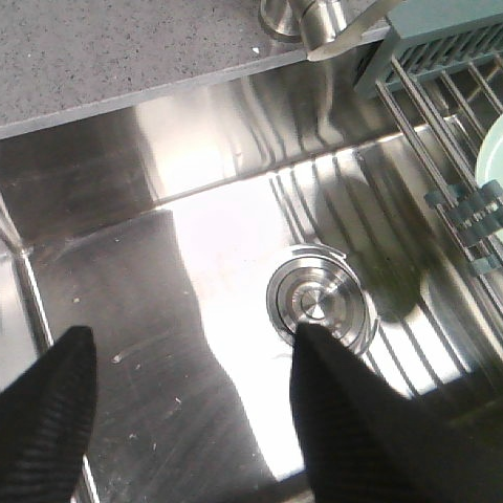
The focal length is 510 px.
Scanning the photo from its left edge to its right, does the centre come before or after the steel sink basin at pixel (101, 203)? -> after
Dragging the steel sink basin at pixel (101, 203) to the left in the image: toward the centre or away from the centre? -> away from the centre
